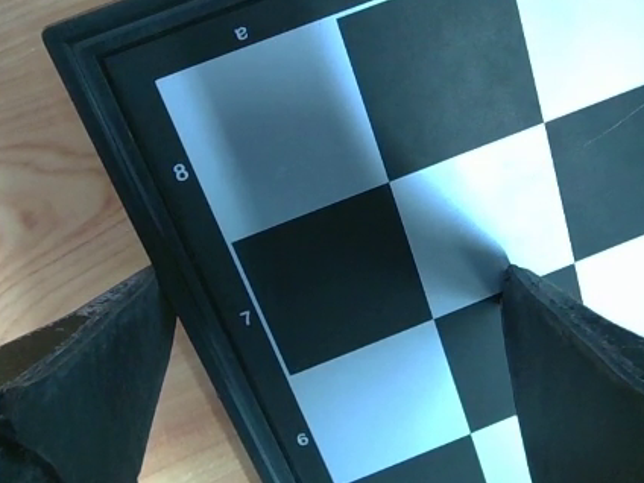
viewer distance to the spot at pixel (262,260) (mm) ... 153
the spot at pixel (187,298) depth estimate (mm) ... 154
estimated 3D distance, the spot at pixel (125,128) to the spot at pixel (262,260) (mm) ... 42
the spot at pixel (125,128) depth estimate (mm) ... 139
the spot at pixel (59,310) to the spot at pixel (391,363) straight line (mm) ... 81
